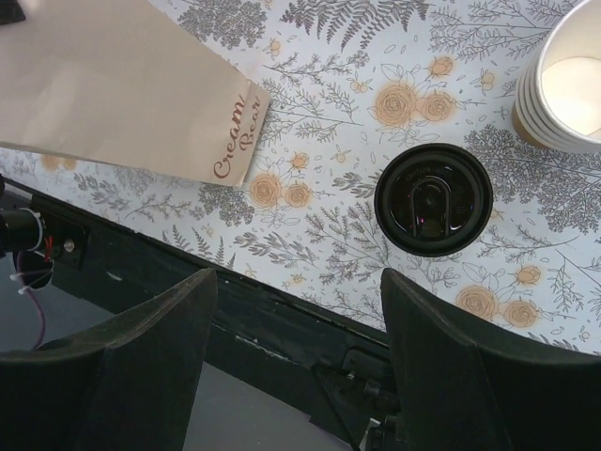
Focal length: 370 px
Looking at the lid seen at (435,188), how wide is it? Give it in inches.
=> 3.4 inches
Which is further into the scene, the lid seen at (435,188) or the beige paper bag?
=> the lid
